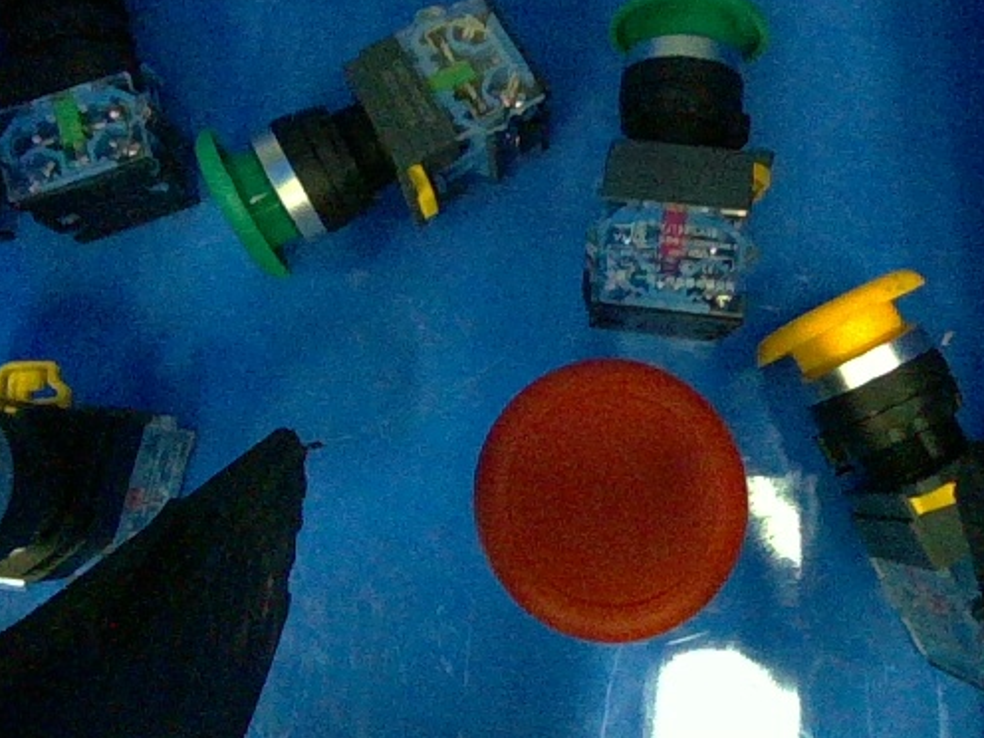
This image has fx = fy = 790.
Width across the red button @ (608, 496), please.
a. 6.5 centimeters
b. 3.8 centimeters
b.
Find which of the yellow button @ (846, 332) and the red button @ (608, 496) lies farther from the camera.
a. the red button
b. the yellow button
b.
